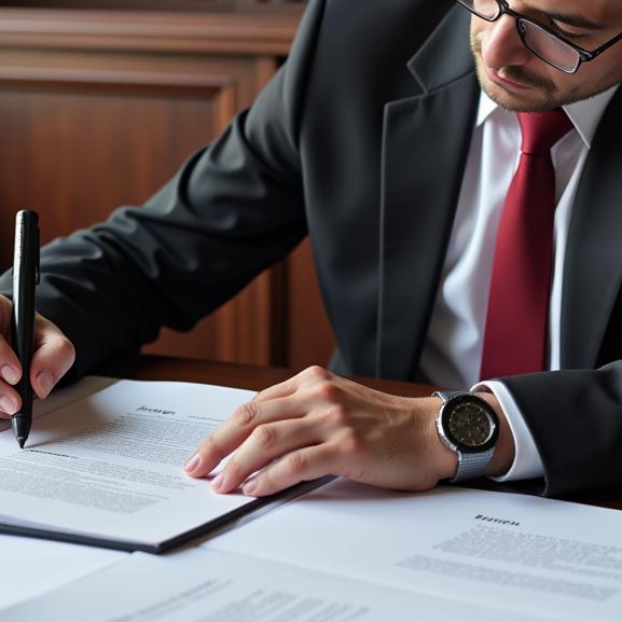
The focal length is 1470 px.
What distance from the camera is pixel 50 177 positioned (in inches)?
121

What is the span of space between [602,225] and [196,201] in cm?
53

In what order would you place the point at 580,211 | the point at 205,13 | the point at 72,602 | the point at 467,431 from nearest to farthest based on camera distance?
1. the point at 72,602
2. the point at 467,431
3. the point at 580,211
4. the point at 205,13

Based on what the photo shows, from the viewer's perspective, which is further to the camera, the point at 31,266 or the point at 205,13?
the point at 205,13

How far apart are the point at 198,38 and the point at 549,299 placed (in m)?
1.33

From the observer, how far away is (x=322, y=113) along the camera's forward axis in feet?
6.03

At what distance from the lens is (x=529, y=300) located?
5.50 feet

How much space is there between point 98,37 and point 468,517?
6.58 ft

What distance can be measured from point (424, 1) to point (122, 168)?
1.27 metres

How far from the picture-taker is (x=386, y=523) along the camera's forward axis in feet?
3.54

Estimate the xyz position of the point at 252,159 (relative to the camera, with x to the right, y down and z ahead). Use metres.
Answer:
(-0.07, -0.20, 1.89)

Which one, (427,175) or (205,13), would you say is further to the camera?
(205,13)

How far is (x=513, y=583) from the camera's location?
0.95 meters

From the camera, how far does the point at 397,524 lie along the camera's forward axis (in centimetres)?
108

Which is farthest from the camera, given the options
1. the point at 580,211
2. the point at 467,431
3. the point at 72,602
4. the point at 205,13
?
the point at 205,13

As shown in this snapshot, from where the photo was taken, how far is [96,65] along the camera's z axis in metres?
2.95

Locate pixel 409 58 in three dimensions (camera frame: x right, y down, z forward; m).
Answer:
(0.12, -0.31, 1.82)

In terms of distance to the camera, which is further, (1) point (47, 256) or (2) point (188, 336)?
(2) point (188, 336)

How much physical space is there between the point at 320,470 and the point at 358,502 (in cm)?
4

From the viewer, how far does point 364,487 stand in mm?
1167

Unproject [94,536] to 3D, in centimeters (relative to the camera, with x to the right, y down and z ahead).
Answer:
(-15, 16, 102)

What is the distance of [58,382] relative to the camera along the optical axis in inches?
57.0

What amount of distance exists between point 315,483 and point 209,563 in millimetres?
212
